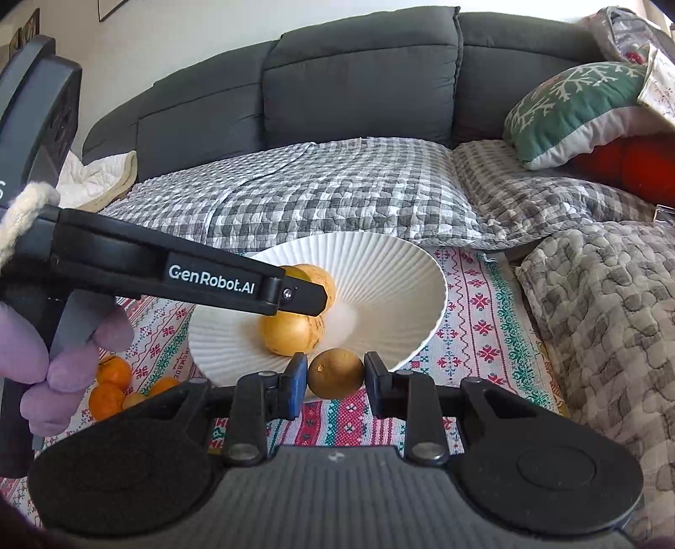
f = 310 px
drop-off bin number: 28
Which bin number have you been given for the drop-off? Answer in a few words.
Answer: Bin 28
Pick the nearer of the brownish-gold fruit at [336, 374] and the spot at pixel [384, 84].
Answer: brownish-gold fruit at [336, 374]
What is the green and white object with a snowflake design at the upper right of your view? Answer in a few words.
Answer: A cushion
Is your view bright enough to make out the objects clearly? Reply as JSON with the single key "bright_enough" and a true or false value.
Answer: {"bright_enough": true}
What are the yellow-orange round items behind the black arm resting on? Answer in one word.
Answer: Plate
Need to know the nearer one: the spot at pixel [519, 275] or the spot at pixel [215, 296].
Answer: spot at pixel [215, 296]
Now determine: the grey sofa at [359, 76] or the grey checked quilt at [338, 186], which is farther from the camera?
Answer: grey sofa
